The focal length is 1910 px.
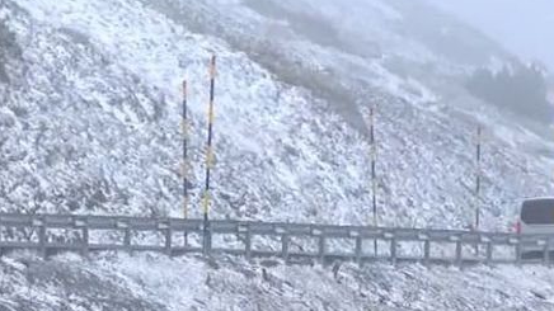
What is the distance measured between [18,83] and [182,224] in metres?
17.4

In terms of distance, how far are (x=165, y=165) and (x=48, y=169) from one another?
5.82 meters

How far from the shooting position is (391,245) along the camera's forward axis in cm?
5201

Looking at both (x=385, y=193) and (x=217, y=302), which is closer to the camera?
(x=217, y=302)

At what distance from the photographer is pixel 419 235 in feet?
175

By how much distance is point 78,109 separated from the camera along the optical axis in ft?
210

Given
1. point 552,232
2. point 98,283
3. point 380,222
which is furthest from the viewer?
point 380,222

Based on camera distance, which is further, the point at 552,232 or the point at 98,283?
the point at 552,232

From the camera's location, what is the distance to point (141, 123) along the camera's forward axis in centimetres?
6598

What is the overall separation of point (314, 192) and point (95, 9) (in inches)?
529

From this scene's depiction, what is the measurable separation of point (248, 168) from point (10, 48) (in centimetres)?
927

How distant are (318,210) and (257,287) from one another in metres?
22.0

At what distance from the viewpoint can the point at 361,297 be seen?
47582mm

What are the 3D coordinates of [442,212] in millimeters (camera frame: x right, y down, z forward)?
(6574, 2268, 75767)

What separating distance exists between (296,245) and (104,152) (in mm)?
11626

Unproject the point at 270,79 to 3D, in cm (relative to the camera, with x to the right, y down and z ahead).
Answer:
(-28, -307, 7682)

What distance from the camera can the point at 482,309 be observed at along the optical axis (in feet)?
162

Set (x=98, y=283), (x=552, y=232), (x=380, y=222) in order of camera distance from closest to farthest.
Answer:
(x=98, y=283) → (x=552, y=232) → (x=380, y=222)

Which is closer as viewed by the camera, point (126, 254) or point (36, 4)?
point (126, 254)

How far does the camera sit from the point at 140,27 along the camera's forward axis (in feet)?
252

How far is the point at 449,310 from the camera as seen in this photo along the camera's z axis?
48.4m

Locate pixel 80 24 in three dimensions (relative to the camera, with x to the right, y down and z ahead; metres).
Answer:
(-7.49, -4.99, 72.62)

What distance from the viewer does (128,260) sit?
45.3 metres
